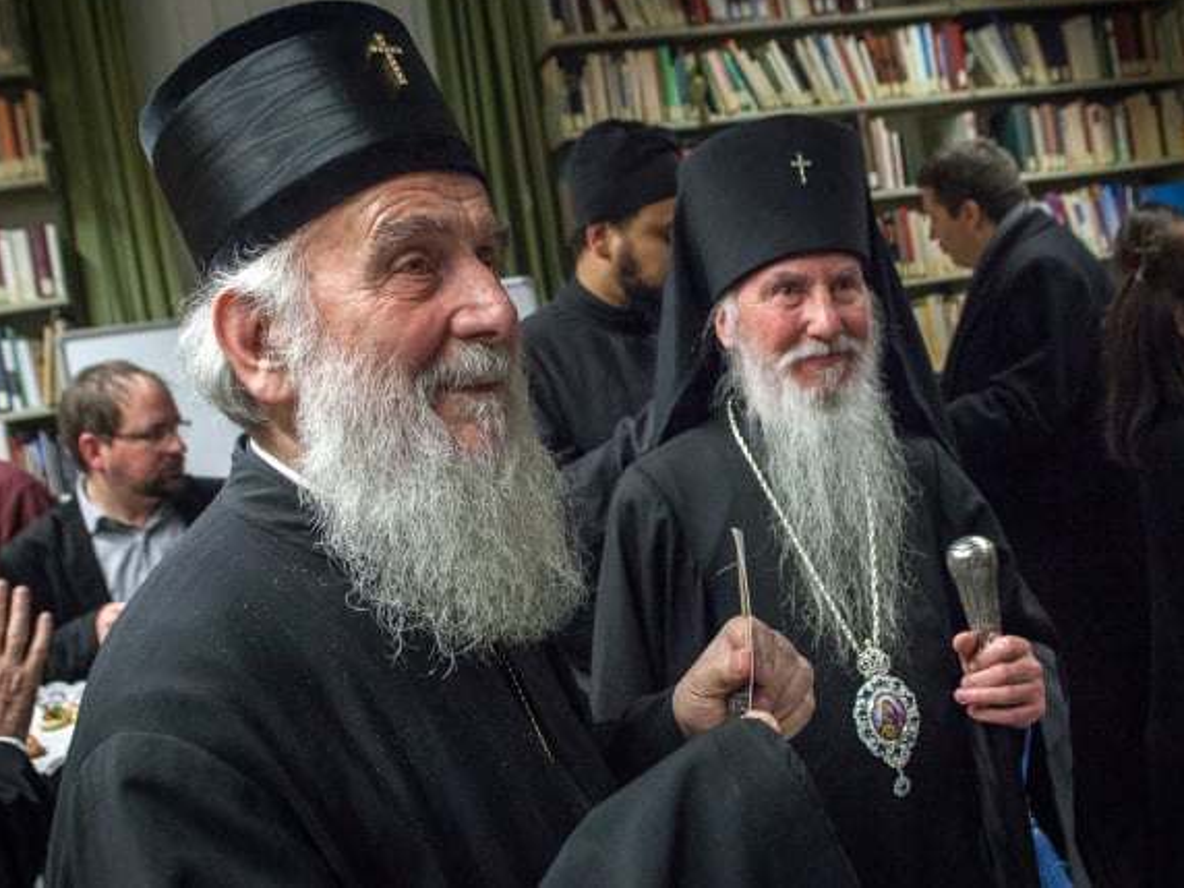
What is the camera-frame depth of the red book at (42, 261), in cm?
570.7
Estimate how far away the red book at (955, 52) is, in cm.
656.6
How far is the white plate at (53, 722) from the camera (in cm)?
288.5
